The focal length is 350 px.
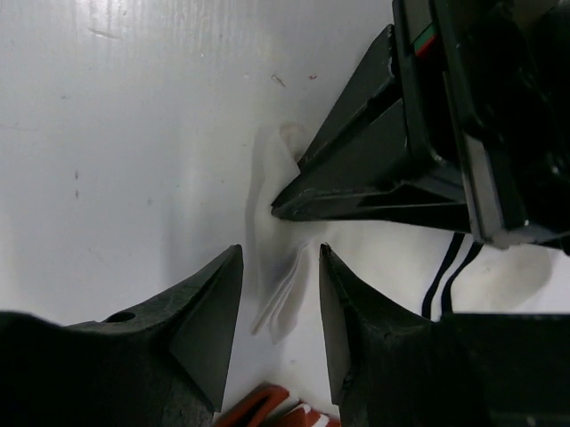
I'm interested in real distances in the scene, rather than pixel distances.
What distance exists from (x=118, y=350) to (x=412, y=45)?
0.303 feet

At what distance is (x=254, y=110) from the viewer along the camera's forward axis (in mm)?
146

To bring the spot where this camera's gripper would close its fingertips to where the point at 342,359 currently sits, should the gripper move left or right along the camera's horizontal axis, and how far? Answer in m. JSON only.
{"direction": "right", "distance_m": 0.017}

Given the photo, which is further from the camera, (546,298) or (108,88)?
(546,298)

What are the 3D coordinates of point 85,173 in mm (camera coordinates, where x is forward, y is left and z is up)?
(137, 82, 15)

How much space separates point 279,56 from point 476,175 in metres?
0.101

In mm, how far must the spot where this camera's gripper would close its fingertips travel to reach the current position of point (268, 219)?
21

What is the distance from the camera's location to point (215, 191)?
15.3cm

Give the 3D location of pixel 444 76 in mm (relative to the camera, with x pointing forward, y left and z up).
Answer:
(81, -35, 31)

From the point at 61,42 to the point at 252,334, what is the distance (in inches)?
5.90

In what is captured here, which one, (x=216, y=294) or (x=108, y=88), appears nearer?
(x=216, y=294)

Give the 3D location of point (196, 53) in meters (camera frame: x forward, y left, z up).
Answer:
(0.134, 0.037, 0.061)

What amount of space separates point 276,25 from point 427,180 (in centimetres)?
9.5

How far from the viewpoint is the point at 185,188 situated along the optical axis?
0.149 m

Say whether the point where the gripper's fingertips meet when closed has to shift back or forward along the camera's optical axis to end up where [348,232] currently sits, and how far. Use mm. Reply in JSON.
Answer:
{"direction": "forward", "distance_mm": 27}

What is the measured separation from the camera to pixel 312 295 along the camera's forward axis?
18.3 centimetres

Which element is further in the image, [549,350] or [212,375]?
[212,375]

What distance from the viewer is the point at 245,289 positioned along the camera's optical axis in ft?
0.563

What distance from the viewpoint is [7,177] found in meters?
0.131

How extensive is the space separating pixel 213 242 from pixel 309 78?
8.3cm

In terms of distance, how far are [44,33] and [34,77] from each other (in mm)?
16

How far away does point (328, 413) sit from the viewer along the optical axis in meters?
0.214

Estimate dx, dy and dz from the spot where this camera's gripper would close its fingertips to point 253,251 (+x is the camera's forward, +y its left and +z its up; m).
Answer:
(0.017, 0.013, 0.000)

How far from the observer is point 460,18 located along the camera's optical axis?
7.8cm

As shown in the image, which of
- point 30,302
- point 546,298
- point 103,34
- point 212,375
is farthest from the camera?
point 546,298

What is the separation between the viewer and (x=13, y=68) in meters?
0.121

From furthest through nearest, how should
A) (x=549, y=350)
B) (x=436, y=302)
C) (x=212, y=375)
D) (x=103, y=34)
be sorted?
(x=436, y=302) > (x=103, y=34) > (x=212, y=375) > (x=549, y=350)
